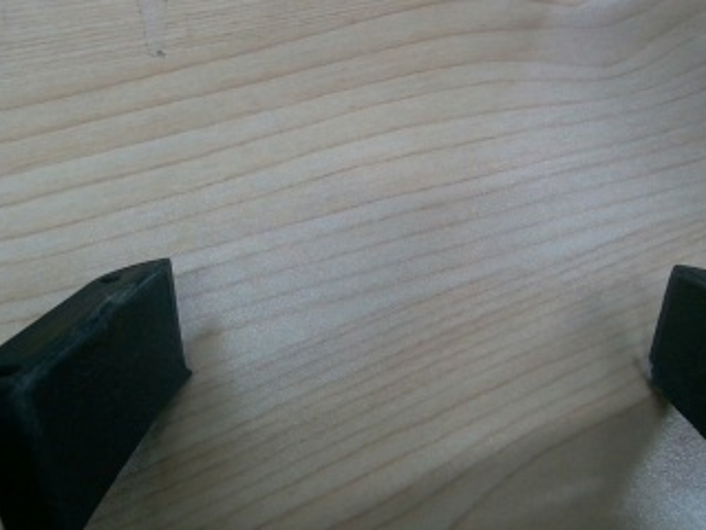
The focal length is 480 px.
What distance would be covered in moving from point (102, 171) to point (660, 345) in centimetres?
13.1

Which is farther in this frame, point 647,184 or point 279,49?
point 279,49

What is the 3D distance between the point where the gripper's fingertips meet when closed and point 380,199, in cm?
2.5

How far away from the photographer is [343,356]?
101 mm

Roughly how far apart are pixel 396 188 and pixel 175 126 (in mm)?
61

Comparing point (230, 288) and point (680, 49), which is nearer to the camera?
point (230, 288)

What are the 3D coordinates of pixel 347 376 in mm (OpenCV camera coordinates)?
(-1, 23, 100)

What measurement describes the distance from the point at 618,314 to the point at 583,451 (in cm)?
3.1

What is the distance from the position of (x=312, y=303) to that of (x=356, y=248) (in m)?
0.02

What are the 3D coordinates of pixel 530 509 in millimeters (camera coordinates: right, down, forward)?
(34, 46, 89)

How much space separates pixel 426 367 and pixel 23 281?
93mm

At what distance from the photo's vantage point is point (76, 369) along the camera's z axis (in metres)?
0.06

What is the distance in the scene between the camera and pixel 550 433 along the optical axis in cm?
9.4

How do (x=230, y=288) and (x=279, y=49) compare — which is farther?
(x=279, y=49)

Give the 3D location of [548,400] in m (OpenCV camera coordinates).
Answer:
(0.040, 0.028, 0.097)

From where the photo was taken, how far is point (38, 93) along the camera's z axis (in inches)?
5.23

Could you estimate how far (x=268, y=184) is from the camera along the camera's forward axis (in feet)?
0.39

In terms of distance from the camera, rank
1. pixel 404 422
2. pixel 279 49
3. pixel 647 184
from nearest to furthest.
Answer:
pixel 404 422 < pixel 647 184 < pixel 279 49

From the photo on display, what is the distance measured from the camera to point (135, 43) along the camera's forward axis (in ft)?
0.46

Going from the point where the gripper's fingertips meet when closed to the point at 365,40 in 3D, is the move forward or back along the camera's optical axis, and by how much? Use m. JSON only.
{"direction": "forward", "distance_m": 0.025}

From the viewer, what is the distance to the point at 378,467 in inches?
3.64

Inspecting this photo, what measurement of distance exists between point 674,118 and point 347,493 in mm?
125

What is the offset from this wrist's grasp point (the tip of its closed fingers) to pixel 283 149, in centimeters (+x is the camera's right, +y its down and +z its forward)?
(-3.2, -3.7, 1.1)

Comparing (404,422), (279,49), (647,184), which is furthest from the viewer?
(279,49)

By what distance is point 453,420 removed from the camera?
0.314 feet

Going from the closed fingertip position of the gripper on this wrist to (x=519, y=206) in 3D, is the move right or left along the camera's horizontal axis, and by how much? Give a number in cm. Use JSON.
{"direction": "right", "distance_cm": 2.7}

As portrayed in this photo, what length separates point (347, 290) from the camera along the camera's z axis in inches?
4.24
